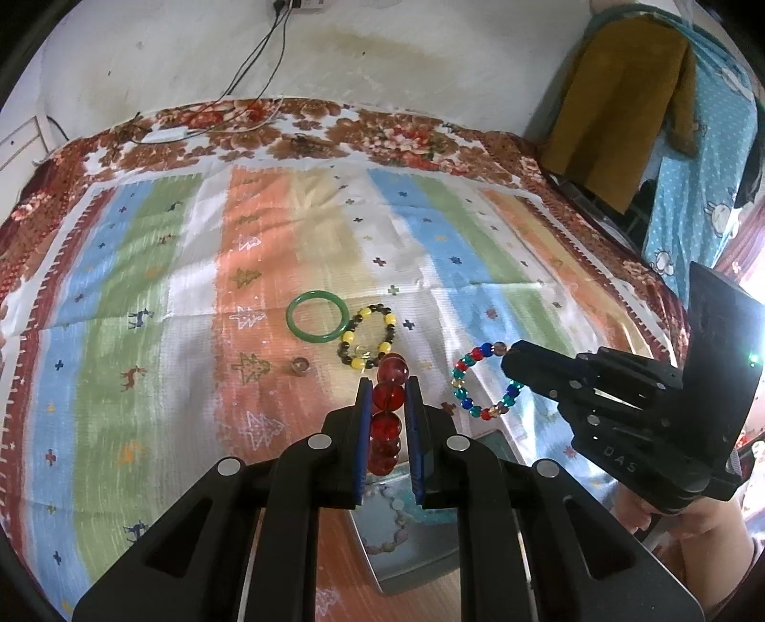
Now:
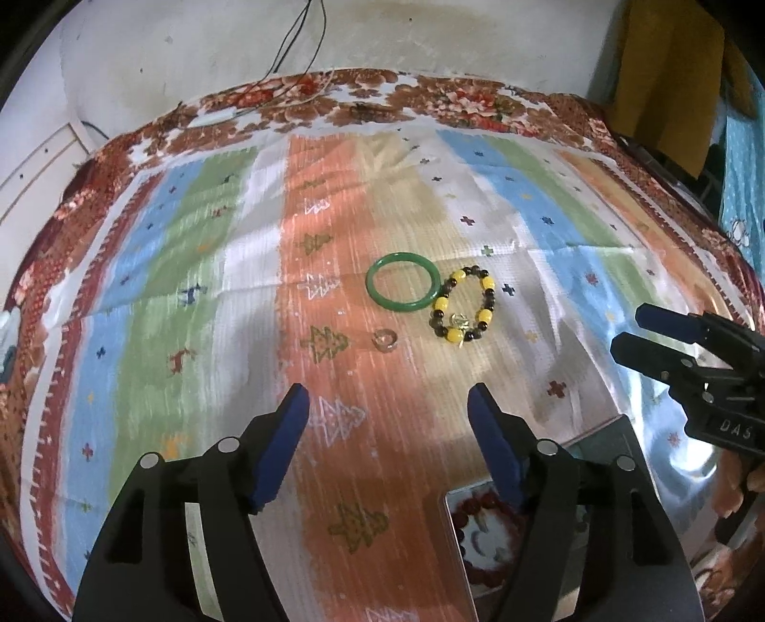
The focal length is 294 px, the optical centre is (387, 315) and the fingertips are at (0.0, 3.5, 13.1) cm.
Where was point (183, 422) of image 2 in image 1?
[136, 432]
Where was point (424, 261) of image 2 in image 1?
[336, 298]
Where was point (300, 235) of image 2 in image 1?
[234, 269]
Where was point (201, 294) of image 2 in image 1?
[148, 318]
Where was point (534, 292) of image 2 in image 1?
[432, 326]
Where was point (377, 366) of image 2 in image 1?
[293, 387]
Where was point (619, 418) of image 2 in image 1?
[492, 432]
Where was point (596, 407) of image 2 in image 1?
[485, 425]
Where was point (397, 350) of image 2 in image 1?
[309, 374]
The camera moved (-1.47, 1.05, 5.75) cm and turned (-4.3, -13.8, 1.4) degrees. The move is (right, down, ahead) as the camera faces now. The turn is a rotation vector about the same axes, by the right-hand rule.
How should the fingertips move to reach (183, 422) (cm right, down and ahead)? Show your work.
Same point in image 1: (136, 432)
Lens distortion: too large to triangulate
Depth by eye ≈ 18.9 cm
Right of the camera ≈ -17.0 cm
Down from the camera ≈ 8.9 cm
From the fingertips = (right, down, depth) - fingertips = (-17.0, 8.9, 18.9) - (0.0, 3.5, 13.1) = (-17.0, 5.4, 5.8) cm
Would the fingertips close on that exact spot? no
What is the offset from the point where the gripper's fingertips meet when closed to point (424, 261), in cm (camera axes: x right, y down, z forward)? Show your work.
Same point in image 1: (336, 298)
Lens distortion: too large to triangulate
Depth by eye ≈ 30.9 cm
Right of the camera ≈ 3.9 cm
Down from the camera ≈ -5.9 cm
From the fingertips = (right, down, depth) - fingertips = (3.9, -5.9, 30.9) - (0.0, 3.5, 13.1) = (3.9, -9.4, 17.8) cm
Would the fingertips close on that exact spot? no
